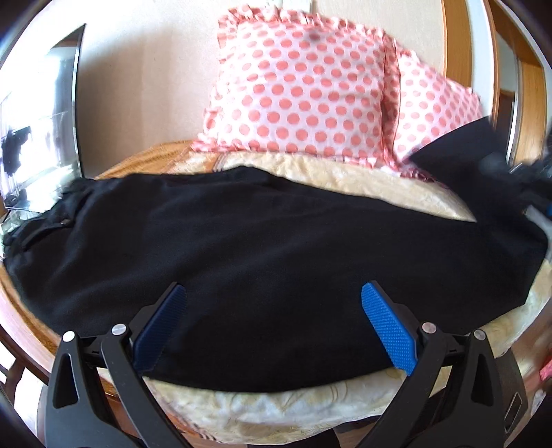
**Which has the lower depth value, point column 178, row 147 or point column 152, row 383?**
point column 152, row 383

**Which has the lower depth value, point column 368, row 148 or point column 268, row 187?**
point column 268, row 187

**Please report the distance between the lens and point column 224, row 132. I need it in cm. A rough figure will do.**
46

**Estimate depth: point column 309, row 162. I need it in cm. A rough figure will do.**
42

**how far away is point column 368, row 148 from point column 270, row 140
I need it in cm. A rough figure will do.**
24

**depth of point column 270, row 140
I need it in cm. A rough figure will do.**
45

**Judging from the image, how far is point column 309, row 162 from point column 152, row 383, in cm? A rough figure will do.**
43

